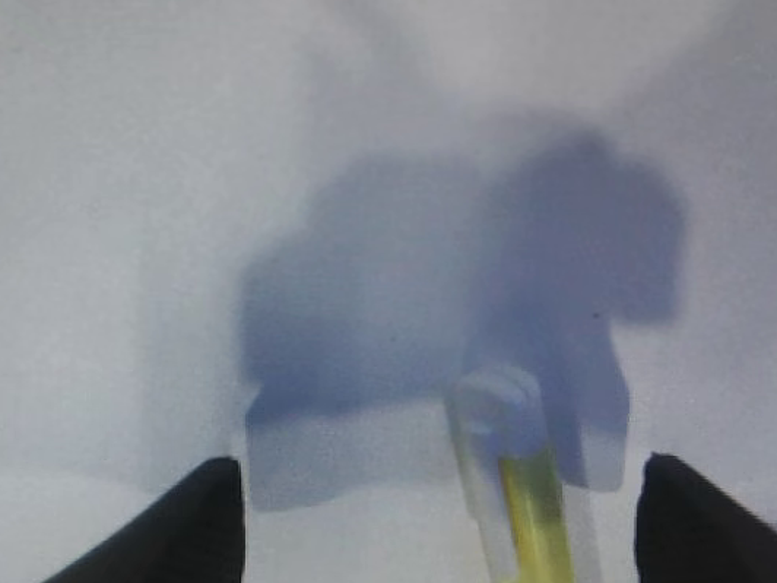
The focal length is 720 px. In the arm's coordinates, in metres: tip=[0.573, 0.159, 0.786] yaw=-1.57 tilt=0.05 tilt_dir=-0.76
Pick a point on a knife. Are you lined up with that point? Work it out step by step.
Knife: at (533, 564)
Spot straight below the gripper: (439, 477)
Offset right in the picture ~ 0.016 m
Offset up in the picture ~ -0.011 m
Picture right, in the arm's axes = (cos(yaw), sin(yaw)) = (cos(-1.57), sin(-1.57)) = (0.001, -1.000)
Picture up, in the arm's axes = (-sin(yaw), cos(yaw)) = (1.000, 0.001)
Move = offset right * picture right + offset up * picture up = 0.016 * (0.001, -1.000) + (-0.011) * (1.000, 0.001) = (-0.011, -0.016) m
Target = tip + move = (0.573, 0.159) + (-0.011, -0.016) = (0.562, 0.143) m
Length of the move = sqrt((-0.011)**2 + (-0.016)**2) = 0.019 m
Lined up (within 0.02 m)? 0.019 < 0.02, so yes
